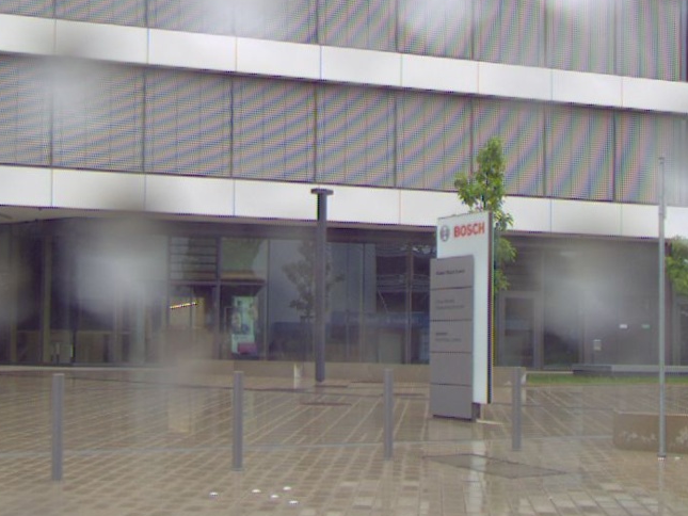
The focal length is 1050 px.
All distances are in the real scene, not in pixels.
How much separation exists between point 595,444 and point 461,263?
4.22 meters

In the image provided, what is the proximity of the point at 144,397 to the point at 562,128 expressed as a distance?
53.9ft

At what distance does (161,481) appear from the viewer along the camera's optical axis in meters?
8.83

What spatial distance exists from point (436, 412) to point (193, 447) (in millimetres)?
5498

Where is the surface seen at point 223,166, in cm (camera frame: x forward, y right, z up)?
(3205, -371, 266)

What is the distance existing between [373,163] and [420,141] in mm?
1802

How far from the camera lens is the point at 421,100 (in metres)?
34.5

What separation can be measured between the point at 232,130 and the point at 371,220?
563 cm

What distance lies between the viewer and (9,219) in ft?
114

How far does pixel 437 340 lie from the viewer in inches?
626

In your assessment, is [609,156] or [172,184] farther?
[609,156]

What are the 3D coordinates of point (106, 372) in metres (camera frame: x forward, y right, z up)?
(32.01, -7.38, -3.40)

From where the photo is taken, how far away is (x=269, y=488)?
851 centimetres

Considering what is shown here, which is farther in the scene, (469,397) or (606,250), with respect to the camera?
(606,250)

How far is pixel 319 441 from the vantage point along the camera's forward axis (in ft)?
38.3

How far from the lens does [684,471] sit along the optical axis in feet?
32.6

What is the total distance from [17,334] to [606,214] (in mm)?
21752

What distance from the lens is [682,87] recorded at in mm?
37613

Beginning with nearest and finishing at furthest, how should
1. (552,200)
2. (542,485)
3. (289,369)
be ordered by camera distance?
(542,485) < (289,369) < (552,200)

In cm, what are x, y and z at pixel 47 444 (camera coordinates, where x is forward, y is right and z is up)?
(893, -258, -155)

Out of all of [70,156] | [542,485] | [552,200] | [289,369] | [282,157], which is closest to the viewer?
[542,485]

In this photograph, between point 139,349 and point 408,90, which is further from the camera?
point 408,90

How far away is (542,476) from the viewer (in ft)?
31.0
